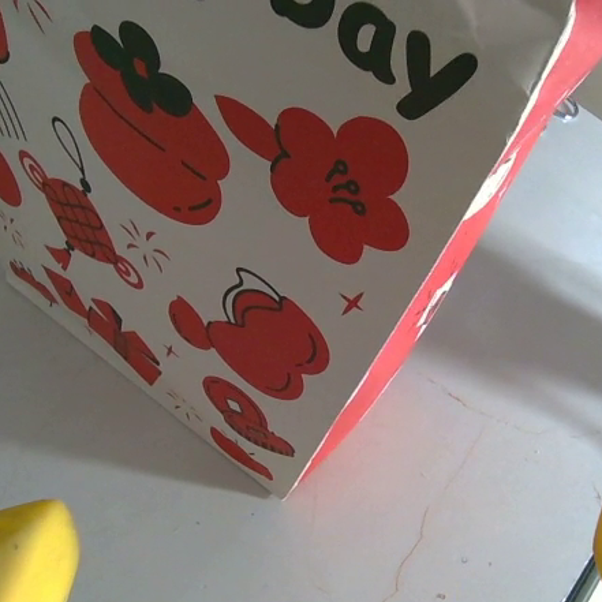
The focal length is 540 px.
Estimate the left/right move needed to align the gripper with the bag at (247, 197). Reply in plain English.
Measured left/right from the fingertips, the bag sits 2.3cm left.
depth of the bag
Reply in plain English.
The image puts the bag at a depth of 14.5cm.
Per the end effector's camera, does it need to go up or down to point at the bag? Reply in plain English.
To line up on the bag, the camera view shows the gripper should go up.
